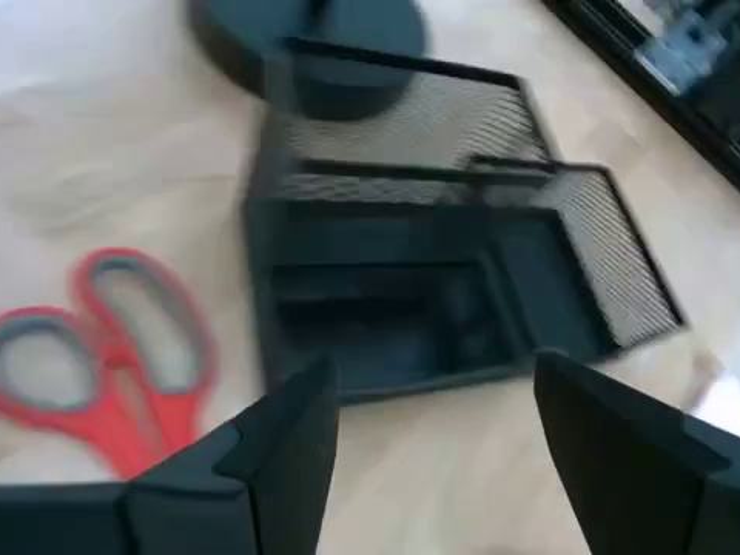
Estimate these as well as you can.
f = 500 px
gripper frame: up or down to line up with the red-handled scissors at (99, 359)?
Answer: The gripper should go down.
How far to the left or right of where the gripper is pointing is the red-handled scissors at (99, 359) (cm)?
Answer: My estimate is 12.1 cm to the left.
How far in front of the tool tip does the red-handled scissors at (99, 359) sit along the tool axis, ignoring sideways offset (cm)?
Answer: 7.2 cm from the fingertips.
